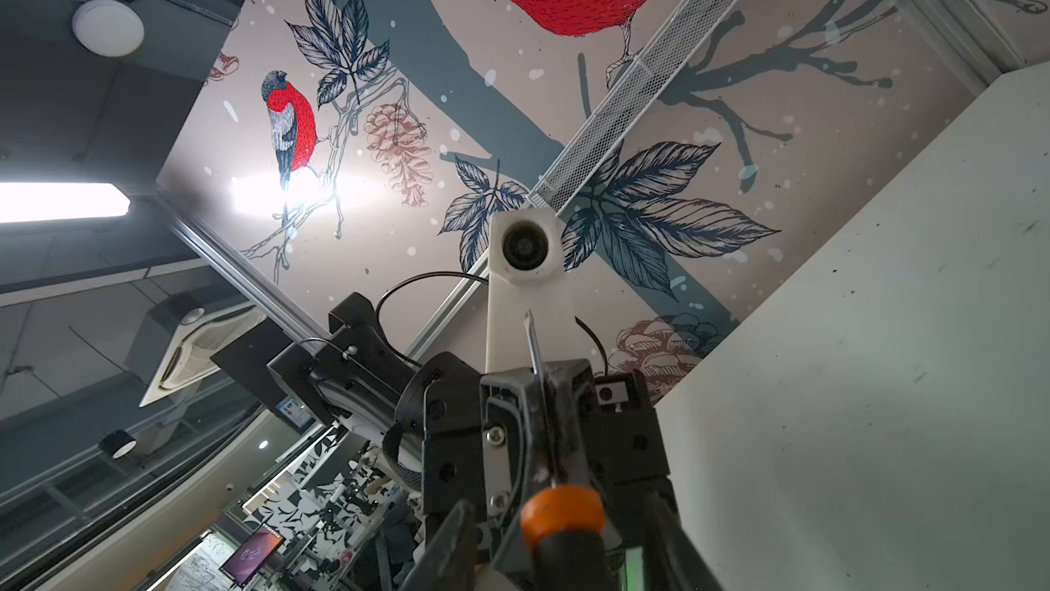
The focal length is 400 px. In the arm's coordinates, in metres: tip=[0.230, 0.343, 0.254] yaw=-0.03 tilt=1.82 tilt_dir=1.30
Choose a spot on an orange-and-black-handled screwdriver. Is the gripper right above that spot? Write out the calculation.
Orange-and-black-handled screwdriver: at (568, 556)
Where the gripper would land: (555, 517)
Offset right in the picture ≈ 0.004 m
Offset up in the picture ≈ -0.016 m
Picture right, in the arm's axes = (cos(yaw), sin(yaw)) = (cos(-0.03), sin(-0.03)) = (1.000, -0.030)
Picture up, in the arm's axes = (-sin(yaw), cos(yaw)) = (0.030, 1.000)
Move = offset right * picture right + offset up * picture up = 0.004 * (1.000, -0.030) + (-0.016) * (0.030, 1.000) = (0.004, -0.016) m
Target = tip + move = (0.230, 0.343) + (0.004, -0.016) = (0.234, 0.327) m
Length of the move = sqrt(0.004^2 + (-0.016)^2) = 0.016 m
Lined up (within 0.02 m)? 0.016 < 0.02, so yes
